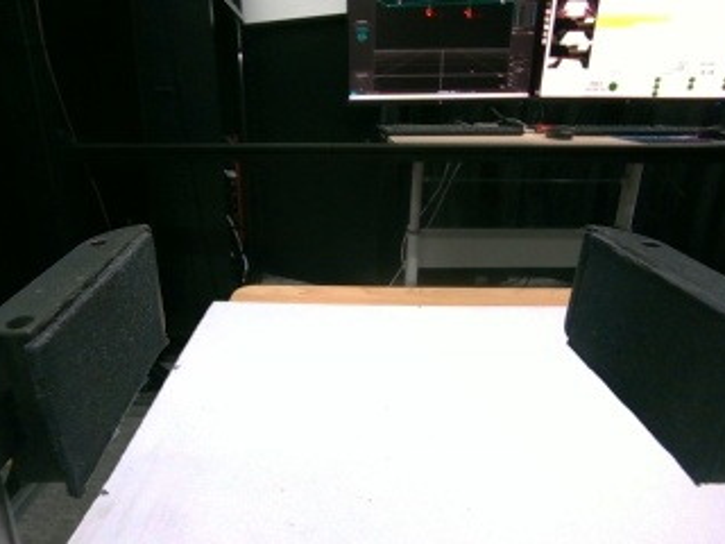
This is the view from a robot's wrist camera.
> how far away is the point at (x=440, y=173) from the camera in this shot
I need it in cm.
211.2
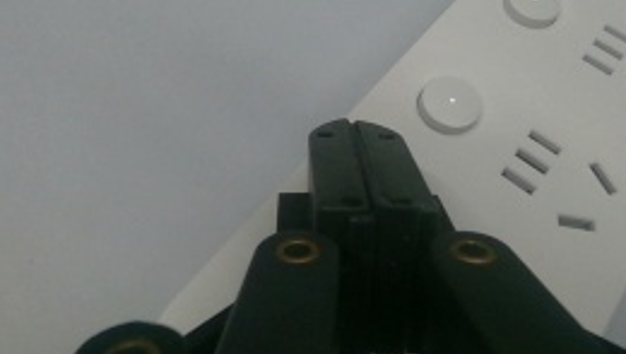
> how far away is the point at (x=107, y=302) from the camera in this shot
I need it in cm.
13.1
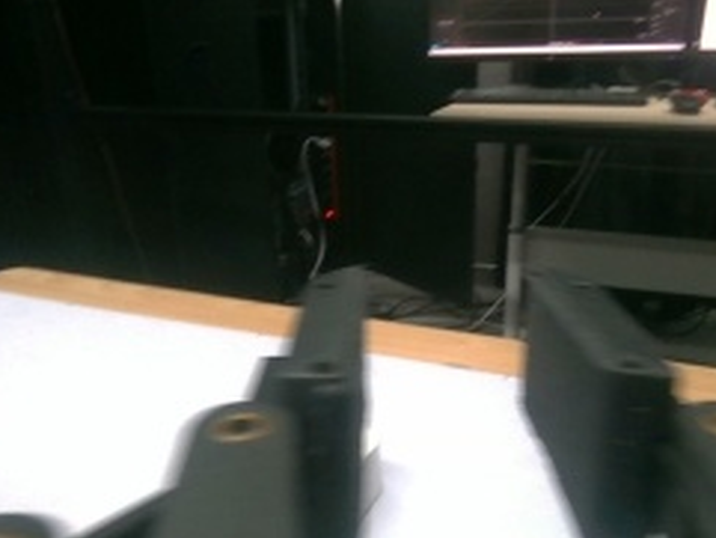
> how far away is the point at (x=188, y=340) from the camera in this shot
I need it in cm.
52.0
